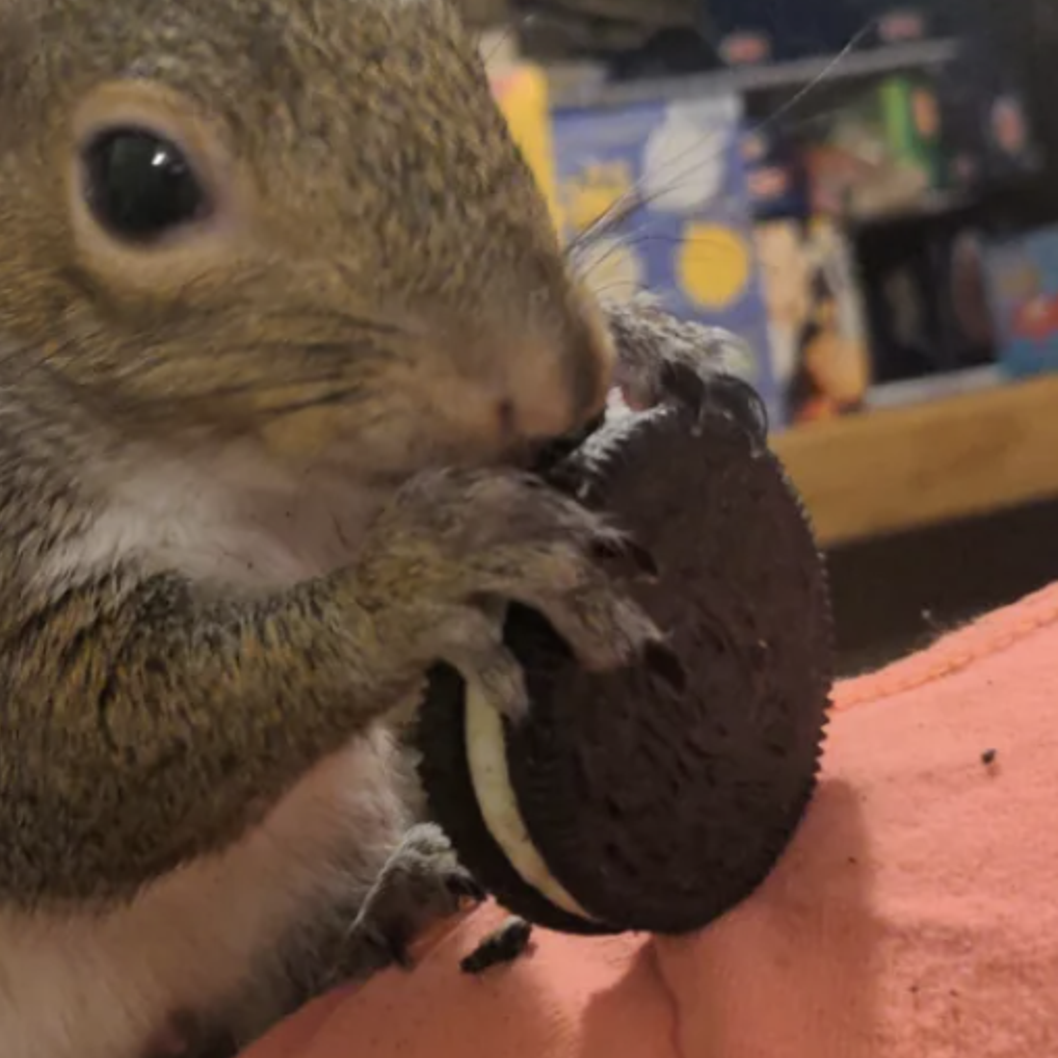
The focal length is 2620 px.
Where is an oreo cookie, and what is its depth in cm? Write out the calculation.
Location: (659, 724)
Edges: (560, 928), (755, 445)
Size in the image = √((755 - 560)² + (928 - 445)²) = 521 px
True size ≈ 4.2 cm
Distance from the camera = focal length · true size / size in the image = 2620 · 4.2 / 521 = 21.1 cm
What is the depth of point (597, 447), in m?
0.213
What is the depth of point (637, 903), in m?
0.208
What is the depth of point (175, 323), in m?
0.226
